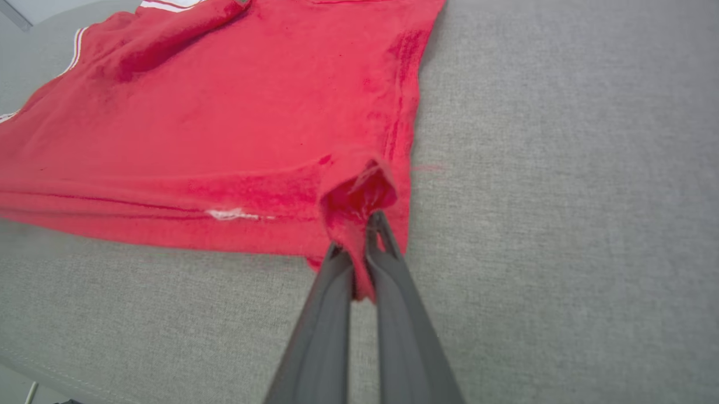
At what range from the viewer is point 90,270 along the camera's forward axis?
0.189 m

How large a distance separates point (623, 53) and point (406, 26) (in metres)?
0.161

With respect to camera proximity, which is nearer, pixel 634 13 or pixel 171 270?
pixel 171 270

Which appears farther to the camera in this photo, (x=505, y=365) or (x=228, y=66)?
(x=228, y=66)

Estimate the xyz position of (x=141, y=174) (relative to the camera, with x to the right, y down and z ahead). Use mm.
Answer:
(-157, -20, 203)

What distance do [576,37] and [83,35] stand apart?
0.500 meters

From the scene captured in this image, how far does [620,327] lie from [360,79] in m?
0.213

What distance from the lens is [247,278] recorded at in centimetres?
16.9

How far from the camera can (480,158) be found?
173mm

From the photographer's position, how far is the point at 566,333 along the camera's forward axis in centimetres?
13.3

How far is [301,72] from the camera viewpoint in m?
0.233

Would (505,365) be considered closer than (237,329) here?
Yes

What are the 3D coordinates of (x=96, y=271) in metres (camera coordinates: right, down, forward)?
(-0.177, 0.047, 0.187)

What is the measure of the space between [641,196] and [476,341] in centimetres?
12.2

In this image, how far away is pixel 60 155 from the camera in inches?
8.95

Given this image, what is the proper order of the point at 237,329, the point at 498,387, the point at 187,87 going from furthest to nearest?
the point at 187,87 > the point at 237,329 > the point at 498,387

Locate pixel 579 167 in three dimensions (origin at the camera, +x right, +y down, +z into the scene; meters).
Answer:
(0.128, -0.020, 0.163)

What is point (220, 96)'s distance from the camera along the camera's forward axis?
235 mm

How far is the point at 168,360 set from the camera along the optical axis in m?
0.161

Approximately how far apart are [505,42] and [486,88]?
0.055 metres

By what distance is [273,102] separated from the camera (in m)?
0.221

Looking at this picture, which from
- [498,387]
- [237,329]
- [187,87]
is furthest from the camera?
[187,87]
